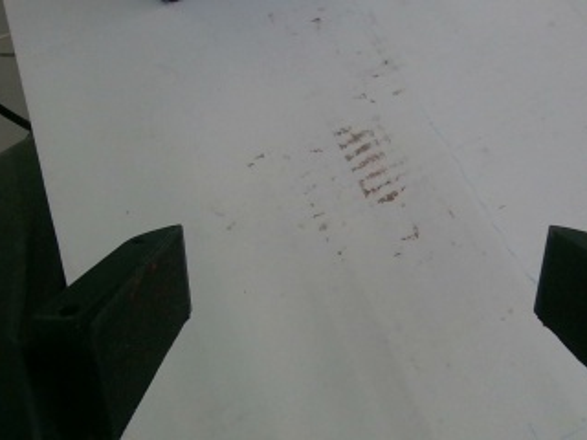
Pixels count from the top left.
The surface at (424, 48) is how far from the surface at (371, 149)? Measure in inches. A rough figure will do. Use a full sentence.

The distance of the surface at (371, 149) from the surface at (424, 48) is about 4 inches.

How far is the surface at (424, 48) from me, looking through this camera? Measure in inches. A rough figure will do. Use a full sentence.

Looking through the camera, the surface at (424, 48) is about 13 inches away.

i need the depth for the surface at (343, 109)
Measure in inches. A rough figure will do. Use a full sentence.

Seen from the camera, the surface at (343, 109) lies at a depth of 13 inches.

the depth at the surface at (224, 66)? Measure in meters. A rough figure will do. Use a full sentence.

In this image, the depth of the surface at (224, 66) is roughly 0.35 meters.

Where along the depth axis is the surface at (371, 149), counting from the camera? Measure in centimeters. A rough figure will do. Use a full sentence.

The camera sees the surface at (371, 149) at a depth of 31 centimeters.

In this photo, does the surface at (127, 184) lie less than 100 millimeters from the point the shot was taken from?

no

